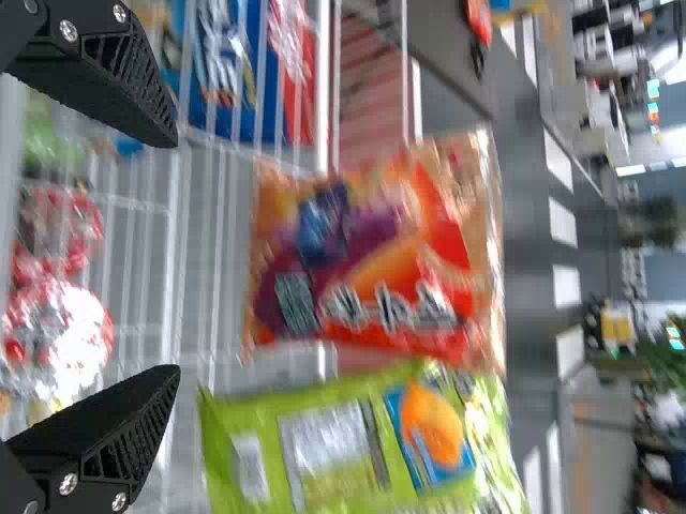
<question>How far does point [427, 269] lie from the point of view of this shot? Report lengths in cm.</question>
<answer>27.0 centimeters</answer>
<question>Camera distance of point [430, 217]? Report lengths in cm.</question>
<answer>27.4 centimeters</answer>
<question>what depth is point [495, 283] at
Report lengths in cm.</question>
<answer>27.0 centimeters</answer>
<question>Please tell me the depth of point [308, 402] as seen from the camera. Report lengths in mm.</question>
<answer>289 millimeters</answer>
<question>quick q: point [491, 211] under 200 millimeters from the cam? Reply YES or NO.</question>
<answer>NO</answer>
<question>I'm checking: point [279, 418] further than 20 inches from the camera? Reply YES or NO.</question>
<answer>NO</answer>
